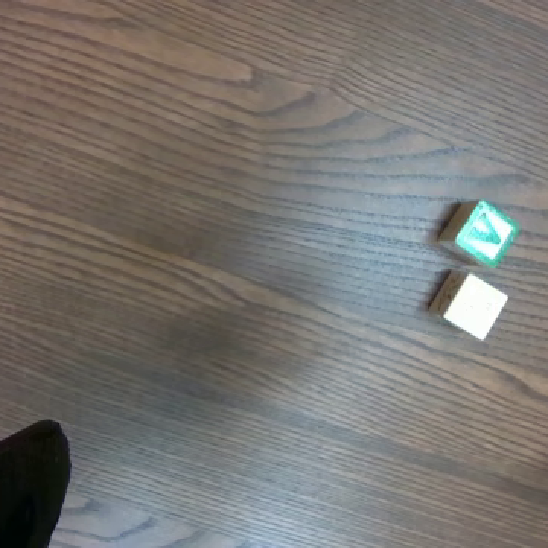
Q1. In standard image coordinates, is the x value of the green-faced block at column 478, row 235 greater than half the image width?
A1. yes

Q2. To centre the green-faced block at column 478, row 235 in the photo, should the camera be panned left or right?
A2. right

